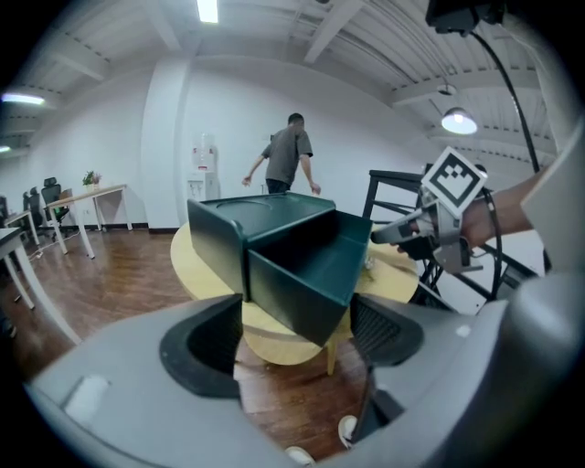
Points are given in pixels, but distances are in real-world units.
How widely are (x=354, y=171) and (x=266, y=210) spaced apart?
241.7 centimetres

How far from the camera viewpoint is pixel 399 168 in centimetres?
234.7

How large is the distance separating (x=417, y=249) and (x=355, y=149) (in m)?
2.40

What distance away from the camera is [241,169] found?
166.2 cm

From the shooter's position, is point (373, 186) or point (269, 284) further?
point (373, 186)

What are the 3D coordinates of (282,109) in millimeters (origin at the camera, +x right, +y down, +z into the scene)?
(-145, -1661, 1465)

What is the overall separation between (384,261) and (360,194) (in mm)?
2457

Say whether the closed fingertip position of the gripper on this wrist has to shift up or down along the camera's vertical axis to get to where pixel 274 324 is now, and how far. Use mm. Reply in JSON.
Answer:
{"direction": "down", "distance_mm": 31}

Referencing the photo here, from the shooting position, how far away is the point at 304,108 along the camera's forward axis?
1.52 m

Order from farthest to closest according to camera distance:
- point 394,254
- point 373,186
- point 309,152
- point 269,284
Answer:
point 309,152 > point 373,186 > point 394,254 > point 269,284

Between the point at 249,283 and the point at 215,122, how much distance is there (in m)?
2.09

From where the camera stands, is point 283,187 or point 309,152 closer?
point 309,152

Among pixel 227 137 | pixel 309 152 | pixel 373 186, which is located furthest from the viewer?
pixel 227 137

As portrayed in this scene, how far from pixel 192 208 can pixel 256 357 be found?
0.81 m

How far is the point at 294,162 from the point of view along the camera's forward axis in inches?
42.50

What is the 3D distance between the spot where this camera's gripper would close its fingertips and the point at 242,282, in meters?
0.06

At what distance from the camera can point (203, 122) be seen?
126.1cm

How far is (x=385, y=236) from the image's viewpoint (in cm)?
20.7

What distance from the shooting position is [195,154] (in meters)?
1.23

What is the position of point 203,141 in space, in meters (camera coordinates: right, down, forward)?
(-1.000, -1.025, 1.194)

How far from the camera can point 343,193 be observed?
7.272 feet

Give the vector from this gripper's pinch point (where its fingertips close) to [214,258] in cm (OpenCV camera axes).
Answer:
(-10.0, -2.5, 3.5)

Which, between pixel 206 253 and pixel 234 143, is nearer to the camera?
pixel 206 253

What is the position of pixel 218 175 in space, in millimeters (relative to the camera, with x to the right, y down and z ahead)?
(-990, -767, 1590)

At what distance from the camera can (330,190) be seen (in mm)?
2135

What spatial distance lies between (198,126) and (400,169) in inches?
144.02

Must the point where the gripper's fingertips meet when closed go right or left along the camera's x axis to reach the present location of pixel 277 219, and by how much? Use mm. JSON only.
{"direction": "left", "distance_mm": 28}
